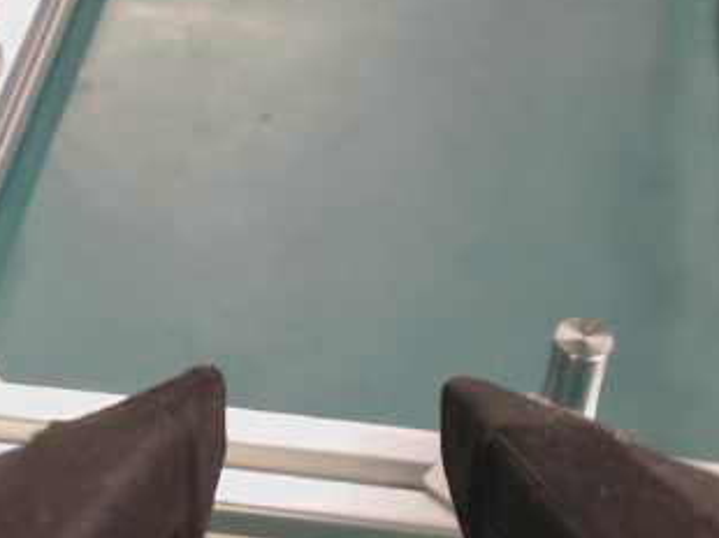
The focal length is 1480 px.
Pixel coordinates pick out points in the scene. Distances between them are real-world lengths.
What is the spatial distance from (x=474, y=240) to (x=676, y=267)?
0.059m

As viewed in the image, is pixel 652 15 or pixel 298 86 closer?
pixel 298 86

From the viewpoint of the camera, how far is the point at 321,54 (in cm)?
50.1

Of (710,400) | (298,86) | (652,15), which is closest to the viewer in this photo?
(710,400)

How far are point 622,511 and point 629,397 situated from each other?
0.304 m

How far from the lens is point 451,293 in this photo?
16.64 inches

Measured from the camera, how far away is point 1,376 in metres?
0.391

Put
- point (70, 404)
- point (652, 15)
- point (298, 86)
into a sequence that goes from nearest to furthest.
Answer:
1. point (70, 404)
2. point (298, 86)
3. point (652, 15)

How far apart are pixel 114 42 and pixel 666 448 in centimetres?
23.5

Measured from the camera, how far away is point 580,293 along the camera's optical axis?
0.425 metres

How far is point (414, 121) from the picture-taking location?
47.7 cm

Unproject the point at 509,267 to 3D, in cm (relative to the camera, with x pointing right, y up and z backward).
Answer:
(4.3, 0.0, -43.1)

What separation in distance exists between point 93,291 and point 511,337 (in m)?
0.118

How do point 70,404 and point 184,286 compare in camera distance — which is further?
point 184,286

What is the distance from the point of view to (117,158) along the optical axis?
0.458 meters

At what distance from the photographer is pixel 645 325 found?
417mm

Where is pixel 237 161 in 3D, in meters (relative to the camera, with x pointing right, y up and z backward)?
(-0.038, 0.034, -0.460)

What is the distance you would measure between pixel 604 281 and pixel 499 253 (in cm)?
3.1

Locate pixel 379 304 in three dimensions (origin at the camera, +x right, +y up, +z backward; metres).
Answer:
(0.006, -0.010, -0.417)

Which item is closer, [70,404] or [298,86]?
[70,404]

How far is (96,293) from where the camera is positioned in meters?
0.416

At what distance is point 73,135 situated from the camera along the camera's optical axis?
465 mm

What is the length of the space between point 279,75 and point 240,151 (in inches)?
1.63
